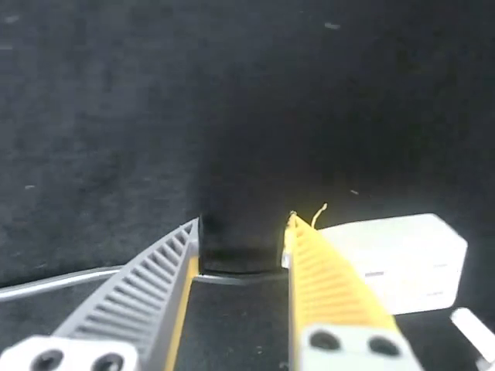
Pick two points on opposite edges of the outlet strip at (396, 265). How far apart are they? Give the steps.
Physical span ≈ 3.1 cm
Endpoints: (391, 218), (402, 313)
Apparent span = sqrt((402 - 391)^2 + (313 - 218)^2) = 96 px
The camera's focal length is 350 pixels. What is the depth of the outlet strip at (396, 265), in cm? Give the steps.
Distance = focal length * physical span / apparent span = 350 * 3.1 / 96 = 11.3 cm
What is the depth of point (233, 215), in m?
0.12
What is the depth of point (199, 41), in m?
0.10
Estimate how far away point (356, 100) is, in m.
0.11
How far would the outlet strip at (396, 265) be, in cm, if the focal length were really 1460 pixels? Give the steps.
Distance = focal length * physical span / apparent span = 1460 * 3.1 / 96 = 47.1 cm
